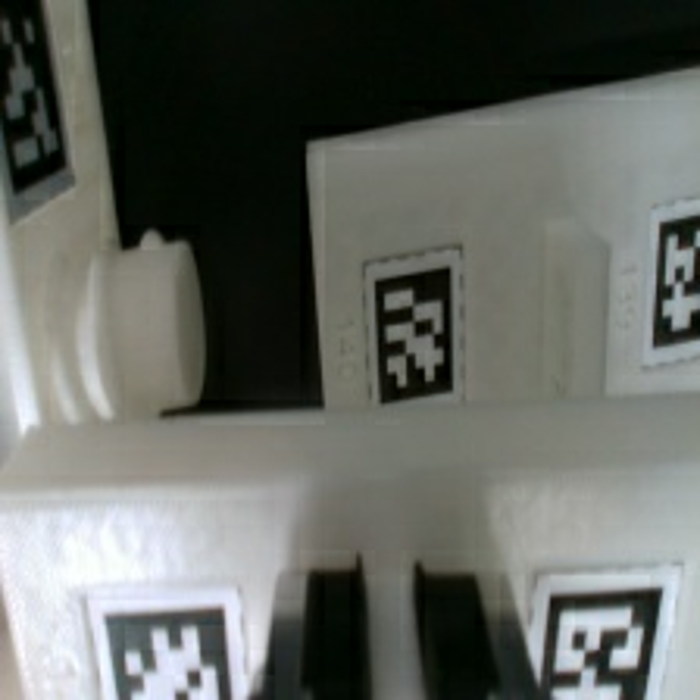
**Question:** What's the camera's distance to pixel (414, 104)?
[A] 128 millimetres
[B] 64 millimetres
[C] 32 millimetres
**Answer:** [A]

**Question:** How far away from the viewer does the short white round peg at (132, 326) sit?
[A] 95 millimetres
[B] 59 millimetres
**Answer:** [A]

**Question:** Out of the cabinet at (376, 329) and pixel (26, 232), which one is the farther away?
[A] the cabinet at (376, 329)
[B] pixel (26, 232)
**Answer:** [A]

